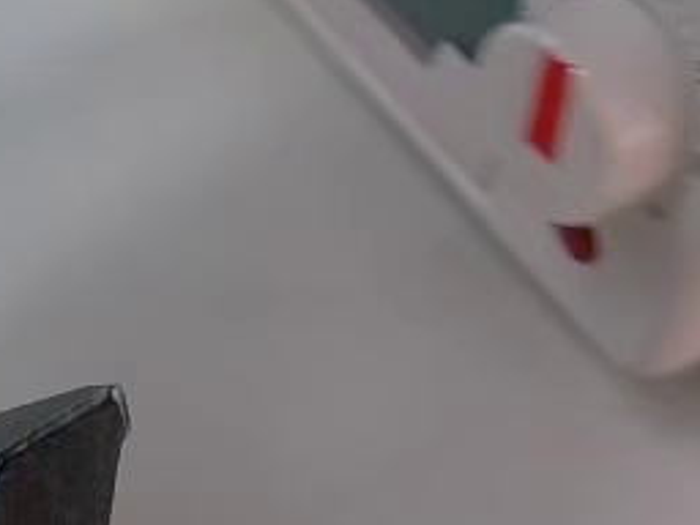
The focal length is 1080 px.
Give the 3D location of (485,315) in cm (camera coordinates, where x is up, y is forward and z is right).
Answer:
(-1.3, 25.6, 3.2)

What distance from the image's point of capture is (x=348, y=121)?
30.5 centimetres

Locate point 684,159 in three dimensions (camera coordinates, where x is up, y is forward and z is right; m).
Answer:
(0.018, 0.192, 0.059)

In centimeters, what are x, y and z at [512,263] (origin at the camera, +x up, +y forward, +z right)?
(-0.1, 26.6, 4.0)

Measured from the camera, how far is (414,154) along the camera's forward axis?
11.57 inches

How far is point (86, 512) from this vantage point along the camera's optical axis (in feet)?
0.295

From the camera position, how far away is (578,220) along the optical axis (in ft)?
0.655

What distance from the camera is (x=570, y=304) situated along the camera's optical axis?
24.0 cm

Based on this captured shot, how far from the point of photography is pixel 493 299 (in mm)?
259

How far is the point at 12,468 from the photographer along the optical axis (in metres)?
0.076

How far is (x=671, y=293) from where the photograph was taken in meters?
0.208

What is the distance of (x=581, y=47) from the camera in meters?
0.193
